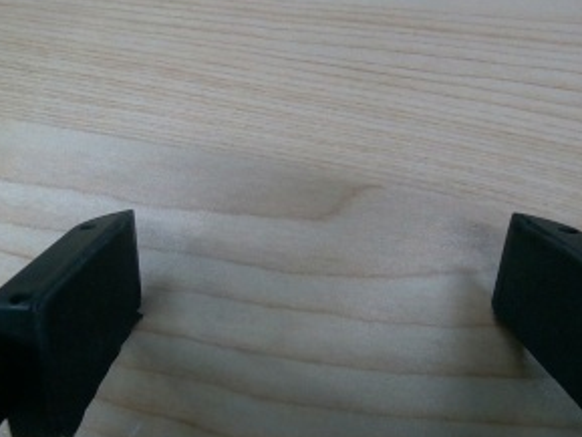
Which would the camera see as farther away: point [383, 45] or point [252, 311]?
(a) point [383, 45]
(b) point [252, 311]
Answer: a
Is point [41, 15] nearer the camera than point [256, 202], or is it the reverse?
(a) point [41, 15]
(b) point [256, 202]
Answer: b
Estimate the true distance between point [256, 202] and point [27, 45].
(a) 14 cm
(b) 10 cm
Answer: b
